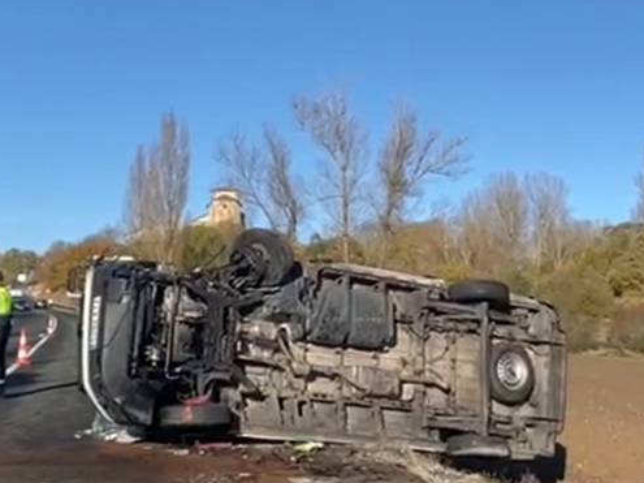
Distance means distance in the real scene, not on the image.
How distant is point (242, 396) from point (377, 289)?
1.76 metres

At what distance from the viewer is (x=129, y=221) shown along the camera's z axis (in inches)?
2543

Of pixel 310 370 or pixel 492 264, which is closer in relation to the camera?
pixel 310 370

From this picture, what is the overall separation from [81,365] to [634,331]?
131 feet

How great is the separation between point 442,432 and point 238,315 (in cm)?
242

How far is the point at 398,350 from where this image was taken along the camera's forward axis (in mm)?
12341

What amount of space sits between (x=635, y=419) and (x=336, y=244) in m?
21.4

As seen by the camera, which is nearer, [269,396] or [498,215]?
[269,396]

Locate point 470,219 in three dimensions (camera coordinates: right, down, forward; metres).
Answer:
(8.52, -1.26, 70.94)

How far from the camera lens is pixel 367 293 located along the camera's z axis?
1237 centimetres

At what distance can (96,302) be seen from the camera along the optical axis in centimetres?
1188

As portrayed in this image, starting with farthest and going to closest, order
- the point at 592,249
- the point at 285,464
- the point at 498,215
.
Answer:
the point at 498,215 > the point at 592,249 > the point at 285,464

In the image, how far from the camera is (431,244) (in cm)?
5106

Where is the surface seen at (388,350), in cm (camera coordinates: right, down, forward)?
(66, 110, 1231)

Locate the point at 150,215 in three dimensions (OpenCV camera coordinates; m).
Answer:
(-8.77, -1.33, 62.51)

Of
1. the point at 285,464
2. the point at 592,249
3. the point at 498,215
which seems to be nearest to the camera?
the point at 285,464

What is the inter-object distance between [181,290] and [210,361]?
77 centimetres

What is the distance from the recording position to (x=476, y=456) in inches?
486

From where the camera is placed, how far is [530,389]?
12604mm

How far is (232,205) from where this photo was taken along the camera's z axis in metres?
52.8

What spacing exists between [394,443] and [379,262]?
30.9 metres

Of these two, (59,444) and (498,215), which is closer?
(59,444)

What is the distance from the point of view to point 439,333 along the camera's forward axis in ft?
40.8
